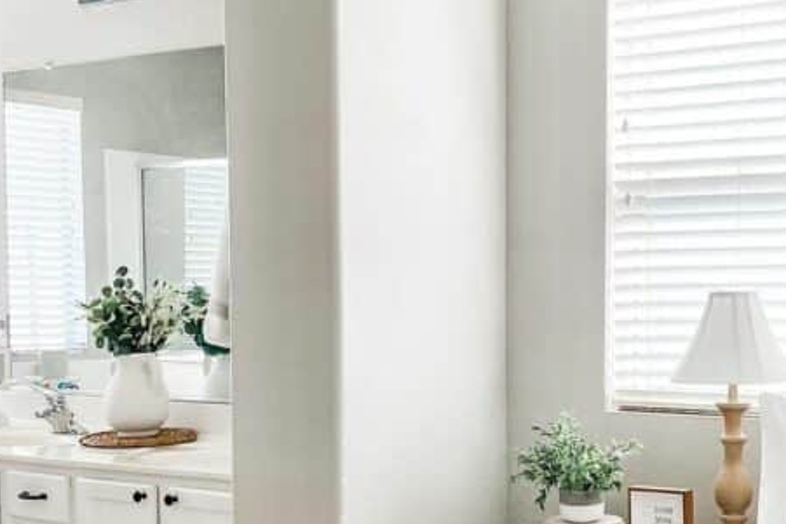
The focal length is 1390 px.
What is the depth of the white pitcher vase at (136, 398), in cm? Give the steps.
Endpoints: (136, 353), (136, 432)
Physical size: about 22.7 cm
Size in the image = 432 - 353 = 79 px
Distance = focal length * physical size / size in the image = 1390 * 22.7 / 79 = 399.4 cm
